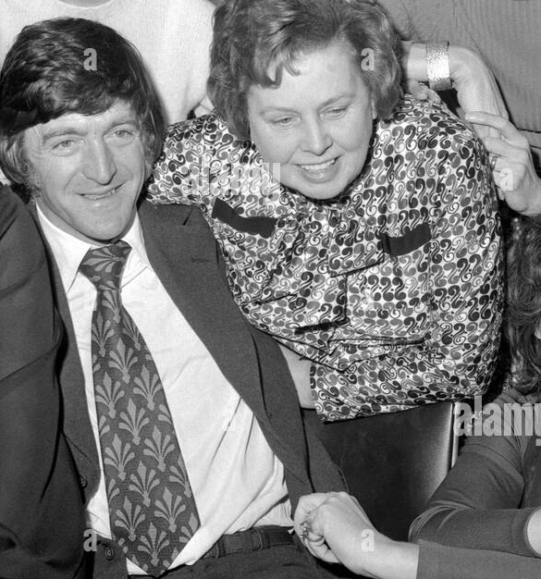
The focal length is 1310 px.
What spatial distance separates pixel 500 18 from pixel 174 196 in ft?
2.41

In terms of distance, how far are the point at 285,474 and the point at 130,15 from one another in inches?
35.9

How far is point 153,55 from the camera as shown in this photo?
7.81 feet

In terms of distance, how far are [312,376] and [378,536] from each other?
0.34m

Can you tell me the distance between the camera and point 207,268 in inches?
80.2

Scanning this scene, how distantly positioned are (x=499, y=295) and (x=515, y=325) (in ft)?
0.17

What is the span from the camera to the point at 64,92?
1945 mm

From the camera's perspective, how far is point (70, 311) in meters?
2.01

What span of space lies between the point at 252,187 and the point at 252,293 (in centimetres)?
16

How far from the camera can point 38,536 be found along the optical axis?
1.82 m

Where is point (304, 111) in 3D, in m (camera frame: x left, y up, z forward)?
(-0.05, 0.26, 1.89)

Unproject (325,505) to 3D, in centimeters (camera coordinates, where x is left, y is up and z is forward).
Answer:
(-8, -30, 186)

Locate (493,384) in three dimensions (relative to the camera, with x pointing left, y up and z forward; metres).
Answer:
(-0.35, -0.15, 2.11)

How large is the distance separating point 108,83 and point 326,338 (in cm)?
51

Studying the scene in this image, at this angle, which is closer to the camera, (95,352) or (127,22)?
(95,352)

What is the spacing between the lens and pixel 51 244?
2027 mm

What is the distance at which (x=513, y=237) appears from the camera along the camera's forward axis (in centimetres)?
204

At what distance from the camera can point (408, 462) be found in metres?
2.08

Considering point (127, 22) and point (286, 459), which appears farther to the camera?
point (127, 22)

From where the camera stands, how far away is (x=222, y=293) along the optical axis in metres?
2.03
